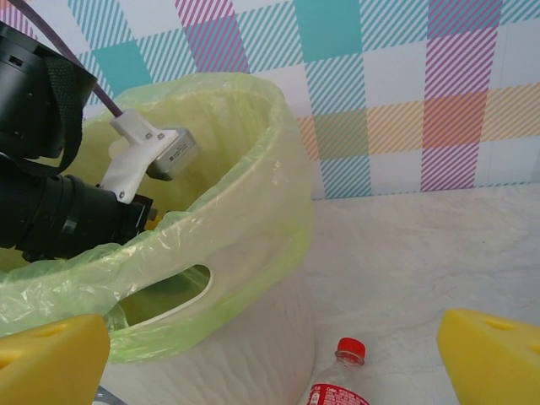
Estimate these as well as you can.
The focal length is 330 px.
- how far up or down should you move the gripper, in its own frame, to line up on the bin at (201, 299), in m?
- down by 0.063 meters
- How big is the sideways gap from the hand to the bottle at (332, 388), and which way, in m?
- right by 0.062 meters
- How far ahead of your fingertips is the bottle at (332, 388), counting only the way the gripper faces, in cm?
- approximately 13.6 centimeters
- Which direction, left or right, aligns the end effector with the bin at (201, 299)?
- left
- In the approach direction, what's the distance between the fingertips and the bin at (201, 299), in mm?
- approximately 80 millimeters
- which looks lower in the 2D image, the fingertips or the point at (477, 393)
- the point at (477, 393)
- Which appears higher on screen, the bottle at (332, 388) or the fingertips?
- the fingertips
